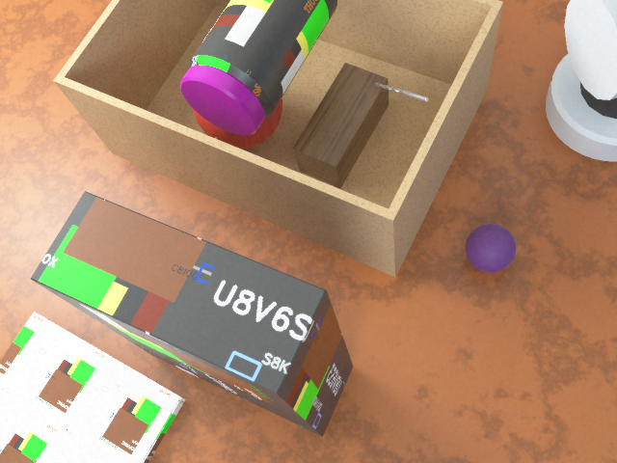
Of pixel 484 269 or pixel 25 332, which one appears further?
pixel 25 332

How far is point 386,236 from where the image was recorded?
49.1 cm

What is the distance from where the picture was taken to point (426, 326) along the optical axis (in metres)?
0.55

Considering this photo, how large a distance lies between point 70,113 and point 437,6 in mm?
374

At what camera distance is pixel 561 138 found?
588mm

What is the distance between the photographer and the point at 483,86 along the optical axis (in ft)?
1.95

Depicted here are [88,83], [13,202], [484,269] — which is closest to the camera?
[484,269]

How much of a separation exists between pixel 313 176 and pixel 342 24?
0.15 meters

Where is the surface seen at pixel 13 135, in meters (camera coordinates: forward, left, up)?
(0.676, 0.297, 0.097)

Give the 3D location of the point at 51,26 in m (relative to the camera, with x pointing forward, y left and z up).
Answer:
(0.726, 0.278, 0.221)

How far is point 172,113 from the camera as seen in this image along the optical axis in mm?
658

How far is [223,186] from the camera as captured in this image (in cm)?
57.4

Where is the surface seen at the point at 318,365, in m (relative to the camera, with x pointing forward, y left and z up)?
(0.408, -0.006, -0.081)

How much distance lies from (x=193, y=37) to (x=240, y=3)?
19.2 centimetres

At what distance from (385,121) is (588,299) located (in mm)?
235

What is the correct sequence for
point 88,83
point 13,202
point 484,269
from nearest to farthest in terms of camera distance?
1. point 484,269
2. point 88,83
3. point 13,202

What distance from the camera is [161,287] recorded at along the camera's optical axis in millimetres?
368

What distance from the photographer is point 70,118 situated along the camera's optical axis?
2.215ft

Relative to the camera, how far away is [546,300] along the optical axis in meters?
0.54

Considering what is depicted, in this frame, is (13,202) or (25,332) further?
(13,202)

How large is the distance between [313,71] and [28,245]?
316mm

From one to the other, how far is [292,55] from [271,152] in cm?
12.9

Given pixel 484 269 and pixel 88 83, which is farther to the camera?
pixel 88 83
